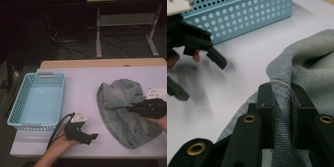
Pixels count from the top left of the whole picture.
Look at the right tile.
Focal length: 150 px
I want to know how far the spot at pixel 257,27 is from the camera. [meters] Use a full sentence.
The spot at pixel 257,27 lies at roughly 0.384 m from the camera.
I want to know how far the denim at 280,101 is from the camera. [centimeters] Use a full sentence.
The estimated depth of the denim at 280,101 from the camera is 9.3 cm.
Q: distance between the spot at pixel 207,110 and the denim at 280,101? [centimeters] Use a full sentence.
distance from the spot at pixel 207,110 to the denim at 280,101 is roughly 18.5 cm
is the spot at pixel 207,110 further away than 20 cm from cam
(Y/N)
Y
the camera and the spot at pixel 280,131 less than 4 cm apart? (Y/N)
N
